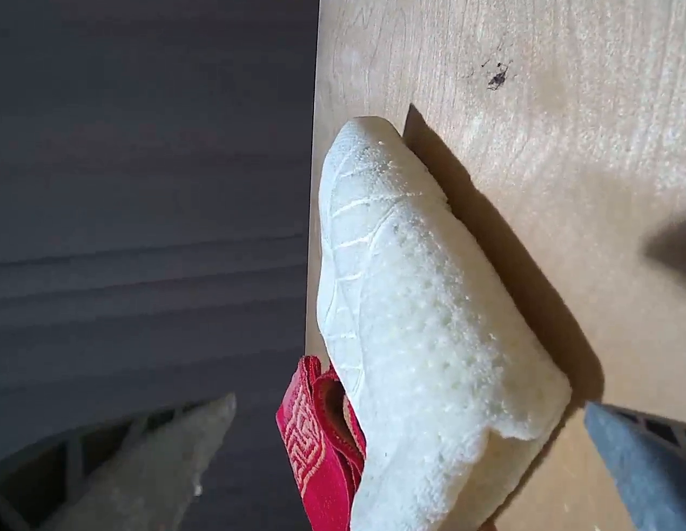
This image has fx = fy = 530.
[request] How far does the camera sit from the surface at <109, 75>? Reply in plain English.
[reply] The surface at <109, 75> appears at a camera distance of 91.9 centimetres.
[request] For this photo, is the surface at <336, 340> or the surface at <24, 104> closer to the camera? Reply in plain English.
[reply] Between the surface at <336, 340> and the surface at <24, 104>, the one more in the foreground is the surface at <336, 340>.
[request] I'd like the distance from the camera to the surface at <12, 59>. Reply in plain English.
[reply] In this image, the depth of the surface at <12, 59> is roughly 85.4 centimetres.
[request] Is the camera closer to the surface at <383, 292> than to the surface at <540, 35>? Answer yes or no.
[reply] No
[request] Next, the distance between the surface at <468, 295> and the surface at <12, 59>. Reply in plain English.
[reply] Measured point to point, the surface at <468, 295> and the surface at <12, 59> are 96.6 centimetres apart.
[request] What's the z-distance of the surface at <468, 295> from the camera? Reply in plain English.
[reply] Along the camera's viewing axis, the surface at <468, 295> is 19.1 centimetres out.
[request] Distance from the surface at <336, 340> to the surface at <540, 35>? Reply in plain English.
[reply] A string stretched from the surface at <540, 35> to the surface at <336, 340> would measure 21.6 centimetres.
